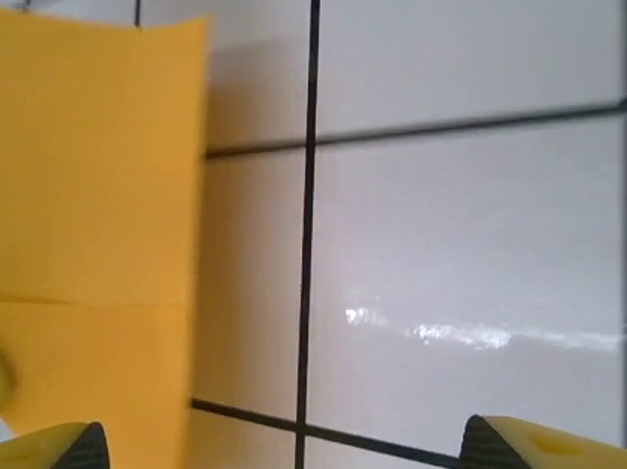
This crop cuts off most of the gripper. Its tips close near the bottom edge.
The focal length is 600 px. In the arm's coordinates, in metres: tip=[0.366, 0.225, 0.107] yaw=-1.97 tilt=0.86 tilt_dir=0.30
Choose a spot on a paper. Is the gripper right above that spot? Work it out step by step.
Paper: pixel (62, 241)
Spot straight below the gripper: (488, 390)
Error right in the image ≈ -0.114 m
Error up in the image ≈ 0.049 m
Image right, in the arm's axes = (cos(yaw), sin(yaw)) = (cos(-1.97), sin(-1.97)) = (-0.389, -0.921)
Image up, in the arm's axes = (-sin(yaw), cos(yaw)) = (0.921, -0.389)
Move = error right × image right + error up × image up = -0.114 × (-0.389, -0.921) + 0.049 × (0.921, -0.389) = (0.089, 0.086) m
Target = tip + move = (0.366, 0.225) + (0.089, 0.086) = (0.455, 0.311) m
Length of the move = √(0.089² + 0.086²) = 0.124 m
Lined up (within 0.02 m)? 0.124 ≥ 0.02, so no
